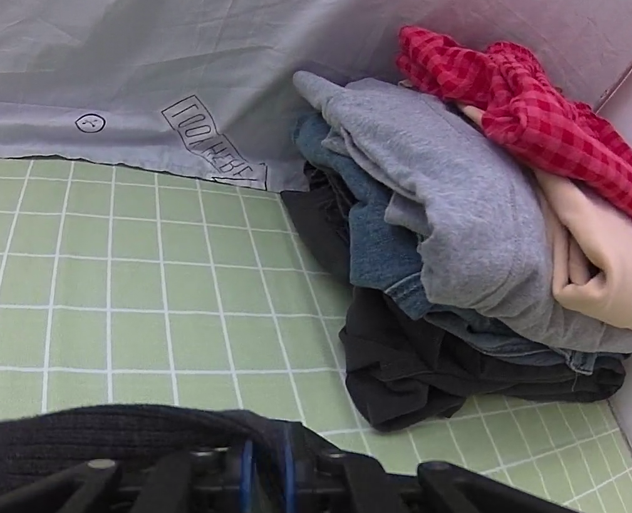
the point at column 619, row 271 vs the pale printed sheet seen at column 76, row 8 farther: the pale printed sheet seen at column 76, row 8
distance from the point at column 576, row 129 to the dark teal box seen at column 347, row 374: dark teal box not visible
